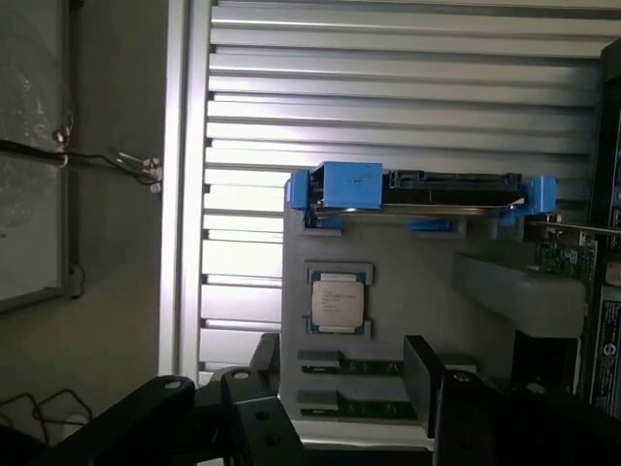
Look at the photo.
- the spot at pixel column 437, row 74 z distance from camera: 32.0 cm
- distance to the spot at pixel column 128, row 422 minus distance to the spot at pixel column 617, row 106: -21.6 cm
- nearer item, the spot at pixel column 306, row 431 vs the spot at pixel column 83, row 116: the spot at pixel column 306, row 431
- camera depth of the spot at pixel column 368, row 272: 31.3 cm
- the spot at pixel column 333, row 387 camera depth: 32.9 cm
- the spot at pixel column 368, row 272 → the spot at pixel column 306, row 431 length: 15.4 cm
